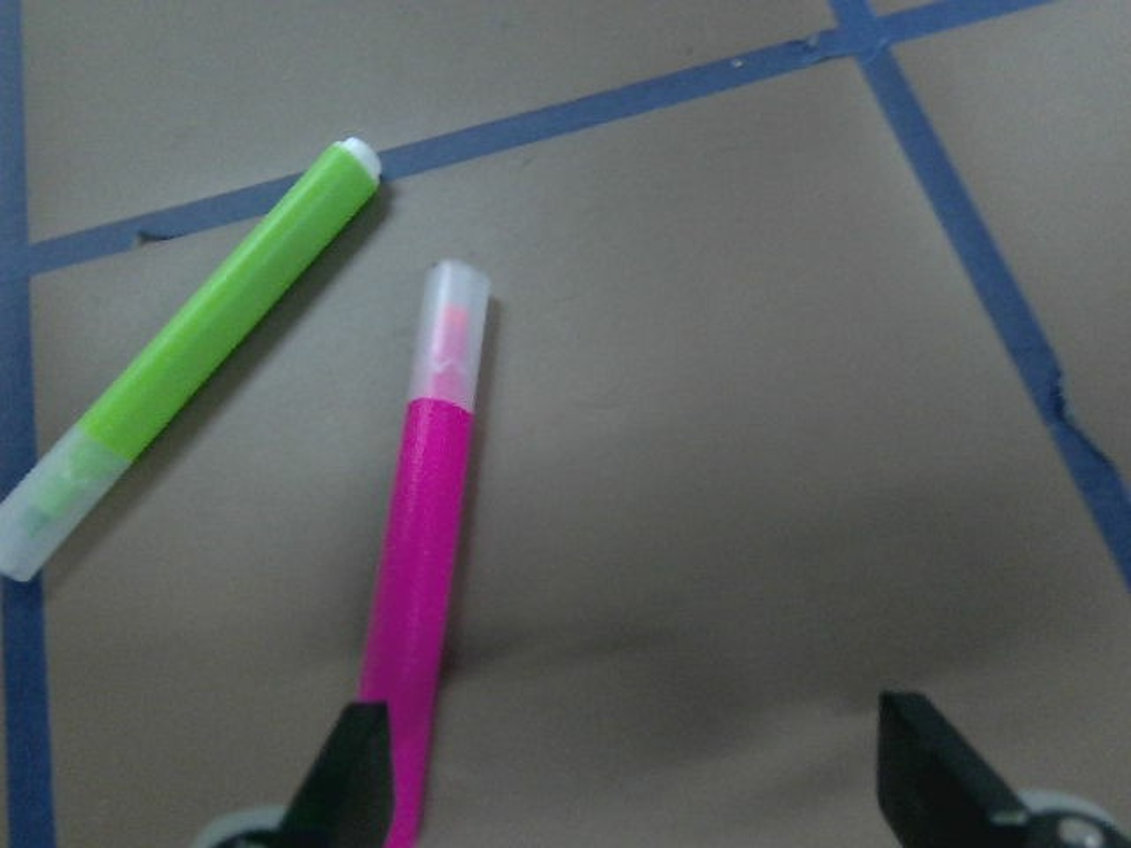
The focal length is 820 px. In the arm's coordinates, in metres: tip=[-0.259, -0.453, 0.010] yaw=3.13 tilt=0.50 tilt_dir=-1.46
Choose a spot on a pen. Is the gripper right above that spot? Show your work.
Pen: at (76, 472)
Where the gripper would land: (630, 722)
Offset right in the image ≈ -0.124 m
Offset up in the image ≈ 0.056 m
Image right, in the arm's axes = (cos(yaw), sin(yaw)) = (cos(3.13), sin(3.13)) = (-1.000, 0.012)
Image up, in the arm's axes = (-sin(yaw), cos(yaw)) = (-0.012, -1.000)
Move = offset right × image right + offset up × image up = -0.124 × (-1.000, 0.012) + 0.056 × (-0.012, -1.000) = (0.123, -0.057) m
Goal = tip + move = (-0.259, -0.453) + (0.123, -0.057) = (-0.136, -0.510) m
Length of the move = √(0.123² + (-0.057)²) = 0.136 m
Lined up (within 0.02 m)? 0.136 ≥ 0.02, so no
